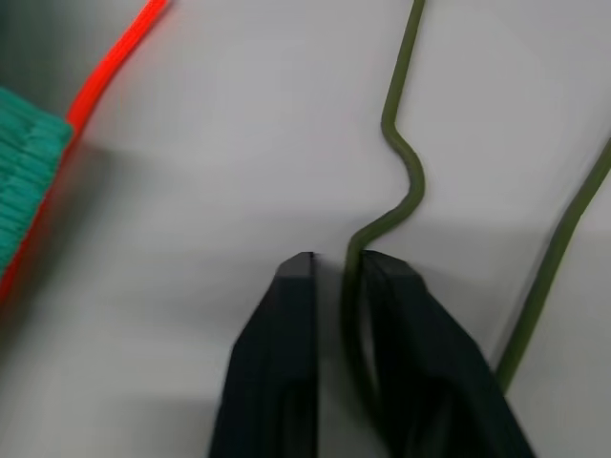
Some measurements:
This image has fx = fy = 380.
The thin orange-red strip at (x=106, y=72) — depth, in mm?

approximately 109 mm

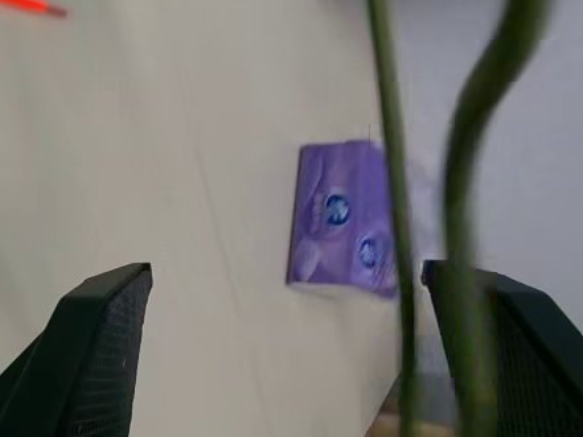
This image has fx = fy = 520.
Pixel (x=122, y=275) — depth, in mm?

approximately 90 mm

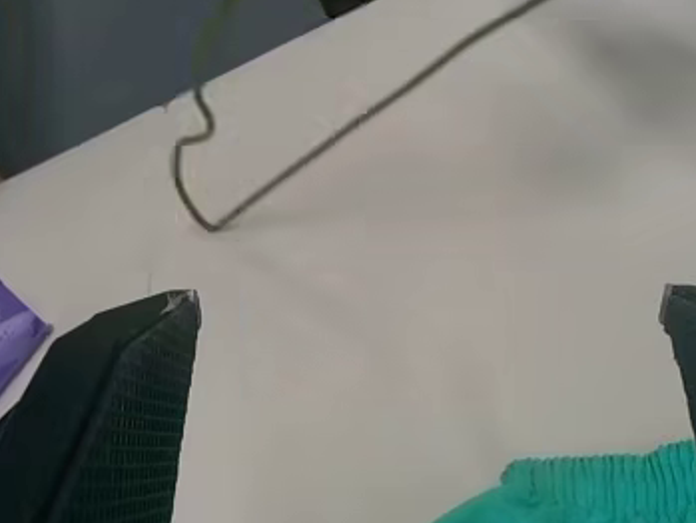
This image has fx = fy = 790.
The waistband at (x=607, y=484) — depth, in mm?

approximately 220 mm

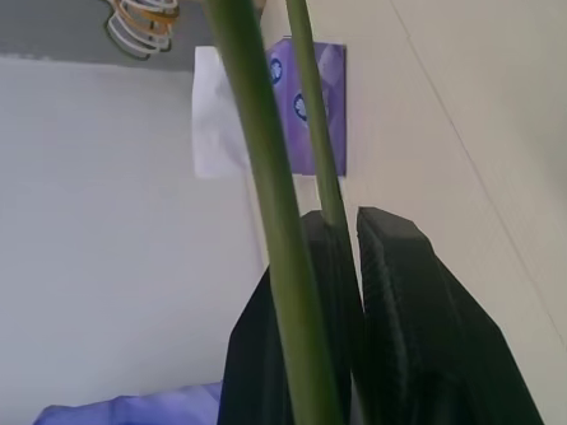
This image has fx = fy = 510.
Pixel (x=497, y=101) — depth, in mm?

approximately 260 mm

